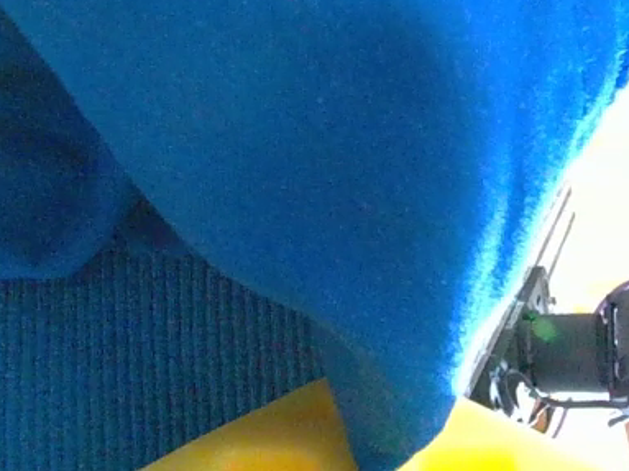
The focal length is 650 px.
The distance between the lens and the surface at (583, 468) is 7 cm.
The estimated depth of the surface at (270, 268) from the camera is 6 cm.
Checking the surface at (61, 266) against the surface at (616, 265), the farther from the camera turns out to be the surface at (616, 265).
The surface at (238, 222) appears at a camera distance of 6 cm.
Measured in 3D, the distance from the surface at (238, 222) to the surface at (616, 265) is 81 cm.
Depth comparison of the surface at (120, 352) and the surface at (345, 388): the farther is the surface at (120, 352).
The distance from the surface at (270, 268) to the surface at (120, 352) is 5 cm.
